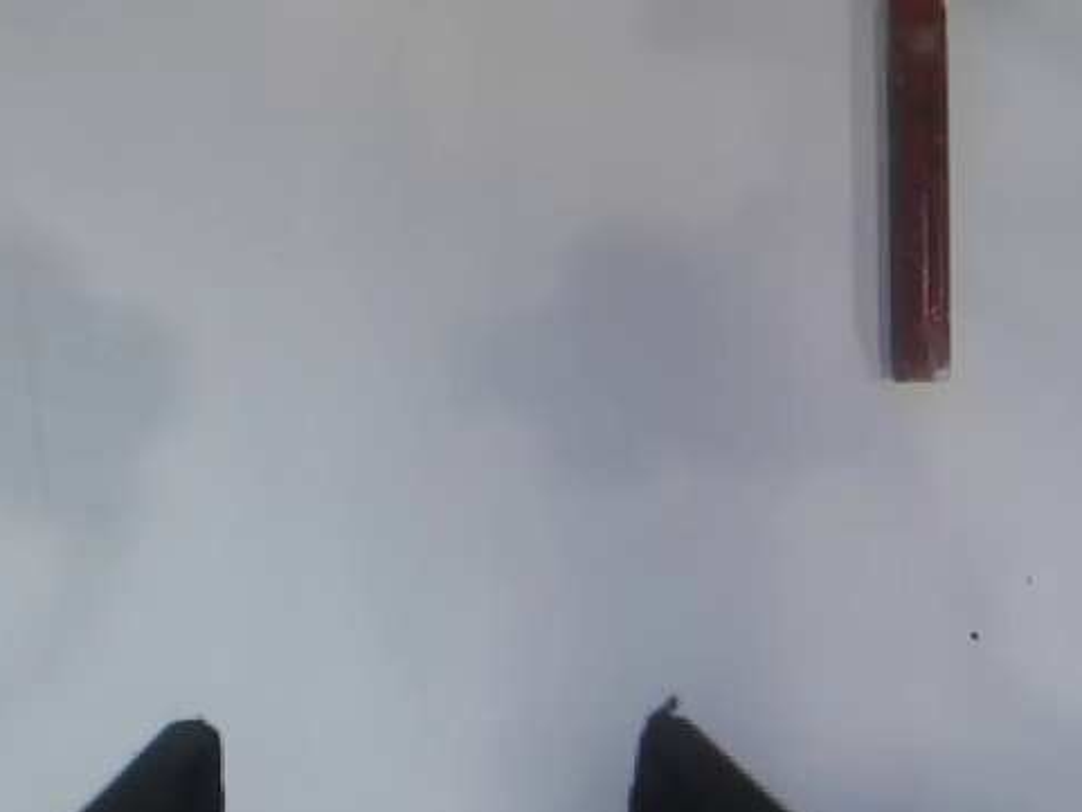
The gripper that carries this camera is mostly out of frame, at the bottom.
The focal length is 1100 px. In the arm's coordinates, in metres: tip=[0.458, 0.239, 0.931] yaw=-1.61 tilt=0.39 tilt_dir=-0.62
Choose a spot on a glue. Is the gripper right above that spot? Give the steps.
Glue: pixel (916, 183)
Going straight down, the gripper lands at: (281, 601)
Offset right in the picture ≈ 0.167 m
Offset up in the picture ≈ 0.109 m
Picture right, in the arm's axes = (cos(yaw), sin(yaw)) = (cos(-1.61), sin(-1.61)) = (-0.039, -0.999)
Picture up, in the arm's axes = (-sin(yaw), cos(yaw)) = (0.999, -0.039)
Move = offset right * picture right + offset up * picture up = 0.167 * (-0.039, -0.999) + 0.109 * (0.999, -0.039) = (0.102, -0.171) m
New position = tip + move = (0.458, 0.239) + (0.102, -0.171) = (0.560, 0.068) m
Length of the move = sqrt(0.102^2 + (-0.171)^2) = 0.199 m
Lined up (within 0.02 m)? 0.199 >= 0.02, so no
